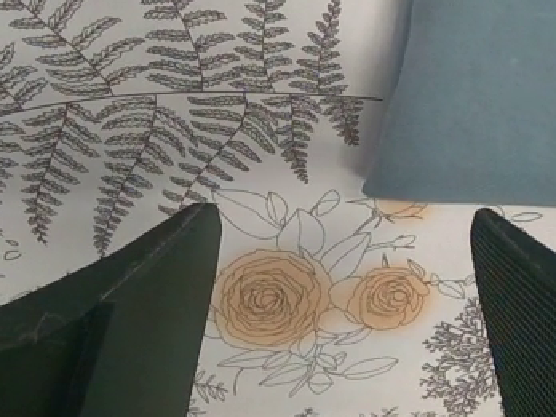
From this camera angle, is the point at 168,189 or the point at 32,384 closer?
the point at 32,384

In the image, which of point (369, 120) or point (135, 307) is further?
point (369, 120)

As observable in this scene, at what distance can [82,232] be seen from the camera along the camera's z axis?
0.648ft

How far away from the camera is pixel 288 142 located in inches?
7.43

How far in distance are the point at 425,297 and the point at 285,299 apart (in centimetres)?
4.9

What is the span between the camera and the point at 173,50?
17.3cm

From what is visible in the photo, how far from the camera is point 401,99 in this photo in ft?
0.552

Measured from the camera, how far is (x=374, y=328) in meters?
0.224

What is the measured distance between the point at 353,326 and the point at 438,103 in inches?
3.55

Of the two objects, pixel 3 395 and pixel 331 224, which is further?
pixel 331 224

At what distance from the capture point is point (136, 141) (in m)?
0.185

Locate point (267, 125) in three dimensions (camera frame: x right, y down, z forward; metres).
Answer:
(-0.003, -0.025, 0.185)

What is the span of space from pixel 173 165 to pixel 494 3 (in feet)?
0.336

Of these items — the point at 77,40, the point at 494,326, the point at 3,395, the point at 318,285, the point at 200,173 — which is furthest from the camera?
the point at 318,285

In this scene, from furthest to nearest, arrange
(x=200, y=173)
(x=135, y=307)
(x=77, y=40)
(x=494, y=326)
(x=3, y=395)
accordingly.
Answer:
(x=200, y=173)
(x=77, y=40)
(x=494, y=326)
(x=135, y=307)
(x=3, y=395)

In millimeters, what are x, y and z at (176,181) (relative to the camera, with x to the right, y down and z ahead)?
(-30, -8, 192)

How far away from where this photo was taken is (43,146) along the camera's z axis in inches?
7.24

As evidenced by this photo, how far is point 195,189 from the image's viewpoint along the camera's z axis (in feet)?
0.635

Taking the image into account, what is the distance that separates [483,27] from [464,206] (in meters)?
0.065

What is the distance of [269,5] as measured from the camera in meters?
0.169

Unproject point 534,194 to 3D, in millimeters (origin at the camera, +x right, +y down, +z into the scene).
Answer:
(80, -4, 189)

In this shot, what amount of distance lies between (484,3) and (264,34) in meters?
0.061
